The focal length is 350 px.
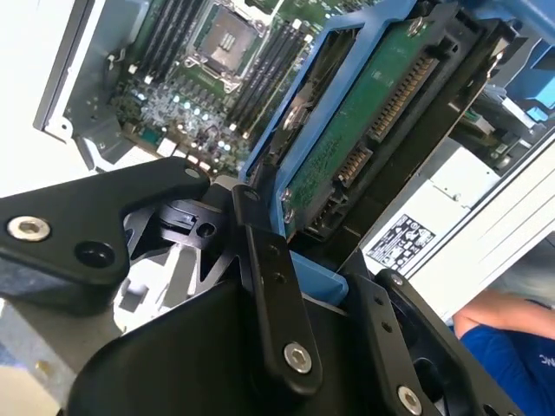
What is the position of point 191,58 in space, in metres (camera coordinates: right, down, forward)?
(-0.105, -0.182, 0.421)

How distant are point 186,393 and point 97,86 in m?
0.405

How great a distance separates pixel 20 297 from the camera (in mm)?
63

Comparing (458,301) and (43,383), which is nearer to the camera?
(43,383)

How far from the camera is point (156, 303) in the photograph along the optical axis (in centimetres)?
62.0

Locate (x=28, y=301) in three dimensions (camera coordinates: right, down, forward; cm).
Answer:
(-4.6, 1.8, 6.3)

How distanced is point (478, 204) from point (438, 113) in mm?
301

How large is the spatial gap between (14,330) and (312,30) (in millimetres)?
430

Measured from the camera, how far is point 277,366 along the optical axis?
62 millimetres

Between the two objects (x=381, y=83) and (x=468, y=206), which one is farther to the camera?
(x=468, y=206)

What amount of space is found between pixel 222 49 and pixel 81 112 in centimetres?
17.8

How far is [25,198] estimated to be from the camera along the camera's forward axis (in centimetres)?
7.1

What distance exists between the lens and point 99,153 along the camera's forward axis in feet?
1.112

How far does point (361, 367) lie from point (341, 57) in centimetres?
13.0

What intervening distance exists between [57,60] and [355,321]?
1.048ft

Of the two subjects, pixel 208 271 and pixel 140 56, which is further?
pixel 140 56

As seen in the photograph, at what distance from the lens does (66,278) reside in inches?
2.42

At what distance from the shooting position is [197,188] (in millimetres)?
108

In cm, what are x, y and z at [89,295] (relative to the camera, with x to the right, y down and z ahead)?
(-3.5, 1.7, 6.4)

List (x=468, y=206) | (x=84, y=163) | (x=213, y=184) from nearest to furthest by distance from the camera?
(x=213, y=184) < (x=84, y=163) < (x=468, y=206)

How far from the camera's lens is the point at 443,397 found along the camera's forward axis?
92 millimetres

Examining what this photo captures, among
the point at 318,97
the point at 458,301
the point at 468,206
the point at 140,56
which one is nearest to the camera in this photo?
the point at 318,97

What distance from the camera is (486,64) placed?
0.102 metres
